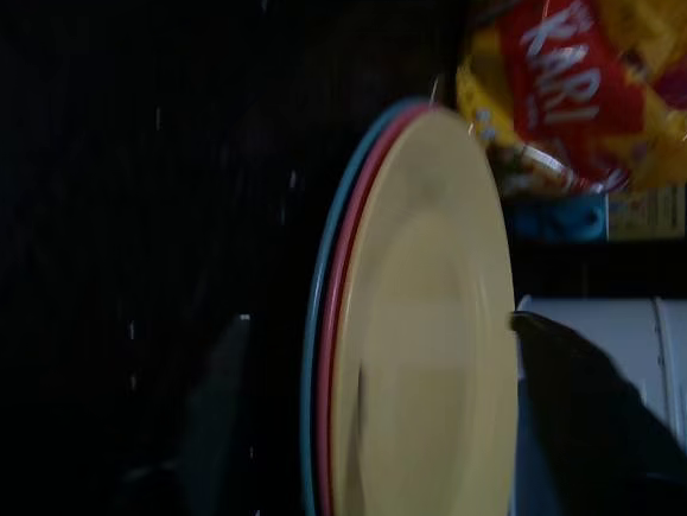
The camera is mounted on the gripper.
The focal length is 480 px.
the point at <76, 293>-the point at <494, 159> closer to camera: the point at <76, 293>
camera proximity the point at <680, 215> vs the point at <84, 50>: the point at <84, 50>
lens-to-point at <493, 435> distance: 27 cm
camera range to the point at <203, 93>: 12 cm
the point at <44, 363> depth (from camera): 8 cm
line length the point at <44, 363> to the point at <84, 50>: 6 cm
